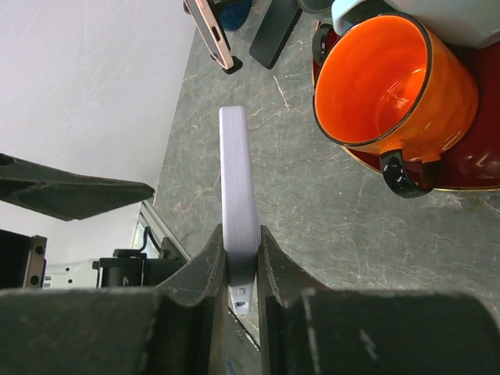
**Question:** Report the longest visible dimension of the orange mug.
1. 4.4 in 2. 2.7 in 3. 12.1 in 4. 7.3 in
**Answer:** 1

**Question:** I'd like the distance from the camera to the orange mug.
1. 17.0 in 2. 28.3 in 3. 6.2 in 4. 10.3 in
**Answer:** 4

